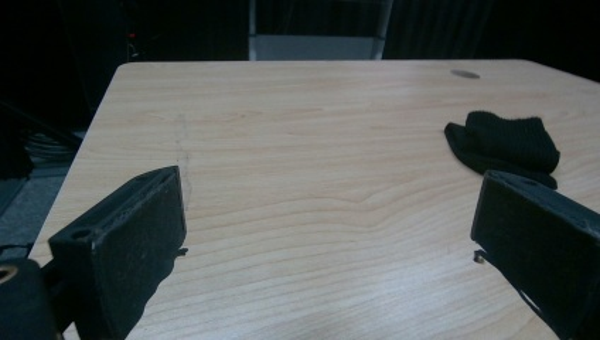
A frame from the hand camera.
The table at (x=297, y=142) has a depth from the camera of 28.9 cm.
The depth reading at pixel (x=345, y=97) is 39.8 cm.
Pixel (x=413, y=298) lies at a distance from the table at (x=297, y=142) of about 17.0 cm.
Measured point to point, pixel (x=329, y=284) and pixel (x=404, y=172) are 13.5 cm apart.
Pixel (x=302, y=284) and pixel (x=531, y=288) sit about 11.1 cm from each other.
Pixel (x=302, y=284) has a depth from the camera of 16.3 cm.
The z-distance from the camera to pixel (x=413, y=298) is 16.2 cm.
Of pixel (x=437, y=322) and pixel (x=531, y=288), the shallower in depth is pixel (x=531, y=288).
